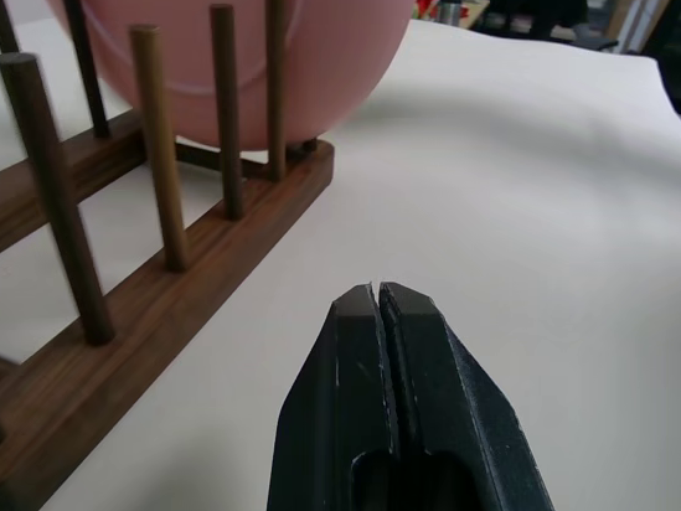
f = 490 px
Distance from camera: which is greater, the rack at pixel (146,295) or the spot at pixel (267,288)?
Given the rack at pixel (146,295) and the spot at pixel (267,288), the farther one from the lens is the spot at pixel (267,288).
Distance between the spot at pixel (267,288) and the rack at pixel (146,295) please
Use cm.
The segment joining the spot at pixel (267,288) and the rack at pixel (146,295) has a length of 4.8 cm.
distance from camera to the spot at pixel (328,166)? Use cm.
Looking through the camera, the spot at pixel (328,166) is about 26.3 cm away.
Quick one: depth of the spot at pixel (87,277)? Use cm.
The camera sees the spot at pixel (87,277) at a depth of 13.7 cm.
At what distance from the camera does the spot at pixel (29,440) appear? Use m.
The spot at pixel (29,440) sits 0.118 m from the camera.
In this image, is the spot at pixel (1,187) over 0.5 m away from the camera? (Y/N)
N.
